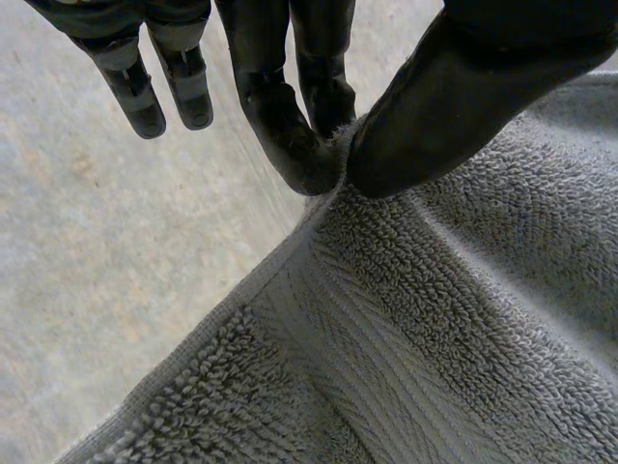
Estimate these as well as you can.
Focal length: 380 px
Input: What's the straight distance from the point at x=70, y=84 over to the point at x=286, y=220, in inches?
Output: 15.6 in
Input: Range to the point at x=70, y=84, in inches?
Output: 22.4 in
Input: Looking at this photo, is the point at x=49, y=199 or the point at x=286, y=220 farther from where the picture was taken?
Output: the point at x=286, y=220
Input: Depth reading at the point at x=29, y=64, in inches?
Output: 21.7 in
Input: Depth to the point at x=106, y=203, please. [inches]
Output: 23.0 in
